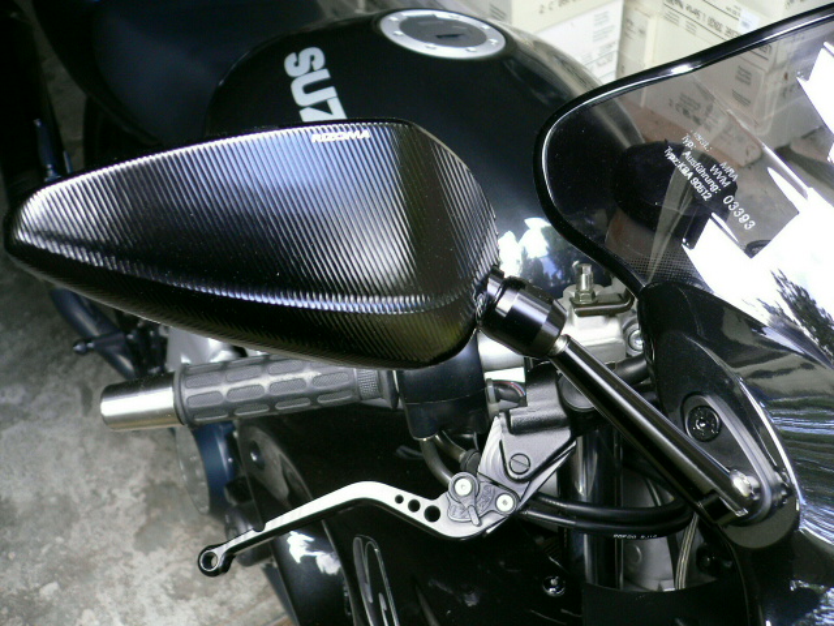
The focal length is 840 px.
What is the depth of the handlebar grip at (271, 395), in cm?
50.2
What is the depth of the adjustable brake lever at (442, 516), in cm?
46.5
